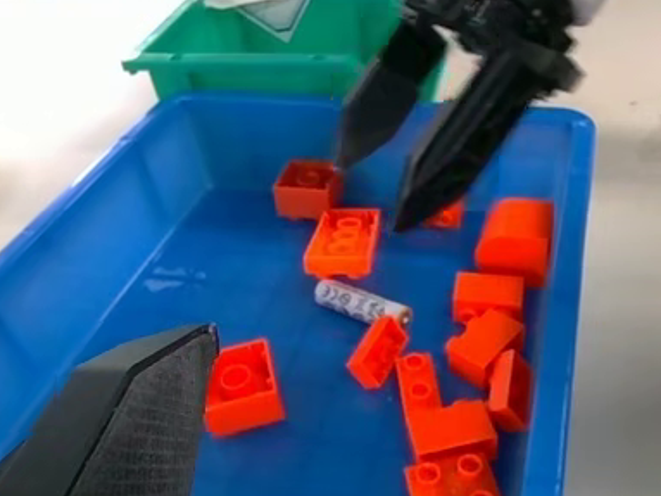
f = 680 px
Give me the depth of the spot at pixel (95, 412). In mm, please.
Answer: Close to 70 mm.
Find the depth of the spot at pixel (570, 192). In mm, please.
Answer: That's 280 mm.
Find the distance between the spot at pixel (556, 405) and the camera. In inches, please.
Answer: The spot at pixel (556, 405) sits about 7.7 in away.
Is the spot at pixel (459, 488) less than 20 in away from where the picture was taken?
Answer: yes
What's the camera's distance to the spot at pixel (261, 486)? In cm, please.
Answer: It's 25.0 cm away.
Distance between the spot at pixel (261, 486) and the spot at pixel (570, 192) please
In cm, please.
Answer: Straight line: 17.0 cm.
